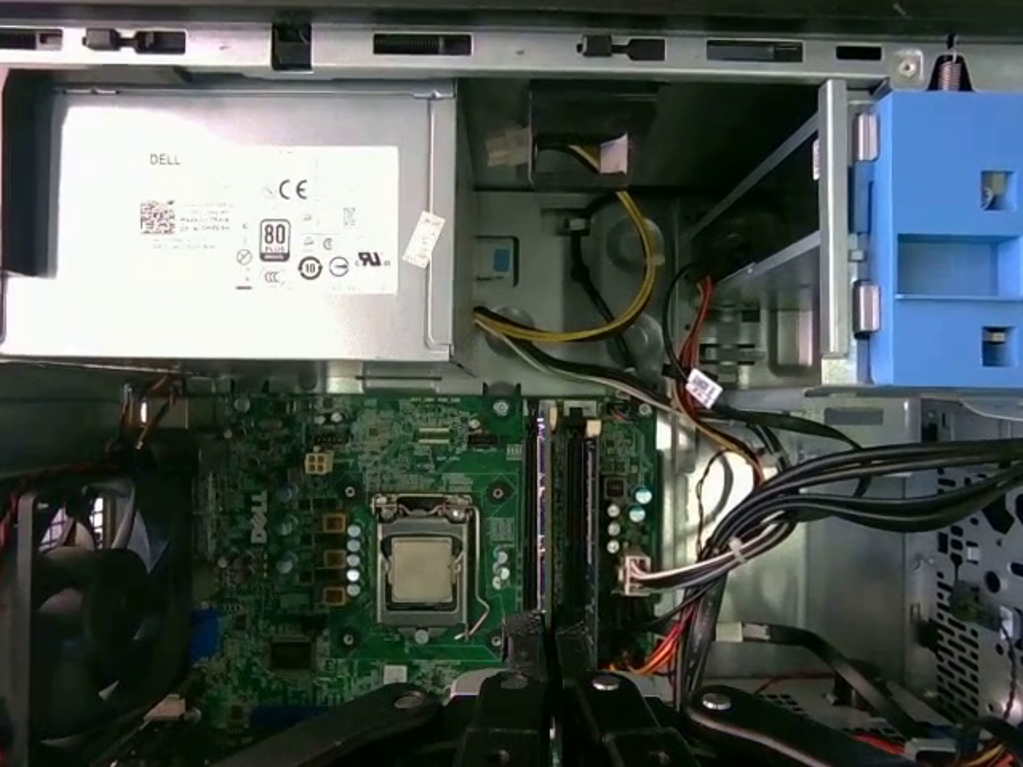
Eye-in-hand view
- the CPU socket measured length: 6.6 cm
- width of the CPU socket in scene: 4.5 cm
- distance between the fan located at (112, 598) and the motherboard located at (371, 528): 12.2 cm
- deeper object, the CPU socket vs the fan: the CPU socket
